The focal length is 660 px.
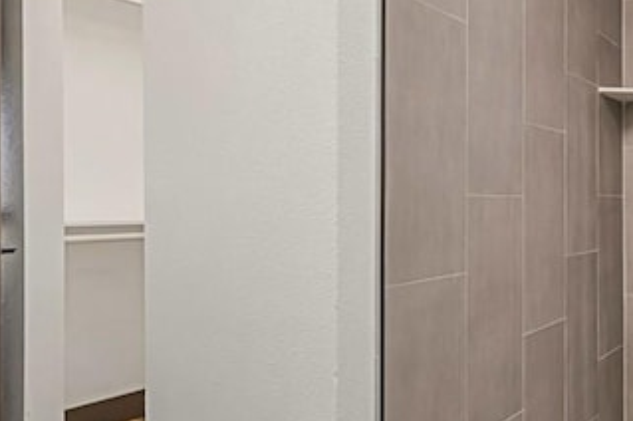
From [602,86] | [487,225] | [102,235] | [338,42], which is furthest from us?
[102,235]

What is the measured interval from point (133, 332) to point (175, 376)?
1806 millimetres

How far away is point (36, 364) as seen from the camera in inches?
100

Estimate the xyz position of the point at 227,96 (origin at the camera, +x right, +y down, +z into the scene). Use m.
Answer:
(-0.19, -0.26, 1.49)

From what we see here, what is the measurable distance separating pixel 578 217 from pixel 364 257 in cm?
108

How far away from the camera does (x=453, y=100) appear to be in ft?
4.86

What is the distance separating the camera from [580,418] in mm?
2099

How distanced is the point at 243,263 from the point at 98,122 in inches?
81.9

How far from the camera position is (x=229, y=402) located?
1.52 meters

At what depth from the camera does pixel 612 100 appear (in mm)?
2276

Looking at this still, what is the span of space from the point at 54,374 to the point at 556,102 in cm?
201

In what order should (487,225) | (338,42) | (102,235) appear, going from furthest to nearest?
(102,235) > (487,225) > (338,42)

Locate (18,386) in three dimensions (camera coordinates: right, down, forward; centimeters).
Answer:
(-102, 60, 255)

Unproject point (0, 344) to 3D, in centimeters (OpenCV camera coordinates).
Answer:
(-108, 45, 254)

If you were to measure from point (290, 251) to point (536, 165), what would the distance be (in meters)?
0.85

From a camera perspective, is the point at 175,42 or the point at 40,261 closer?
the point at 175,42

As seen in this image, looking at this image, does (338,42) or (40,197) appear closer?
(338,42)

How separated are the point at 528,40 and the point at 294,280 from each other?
3.22ft

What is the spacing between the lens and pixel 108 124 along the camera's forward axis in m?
3.32

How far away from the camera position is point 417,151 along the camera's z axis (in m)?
1.39

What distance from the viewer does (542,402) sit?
188cm

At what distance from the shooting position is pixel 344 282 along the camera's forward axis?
1.27 m

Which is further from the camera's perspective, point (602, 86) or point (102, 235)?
point (102, 235)
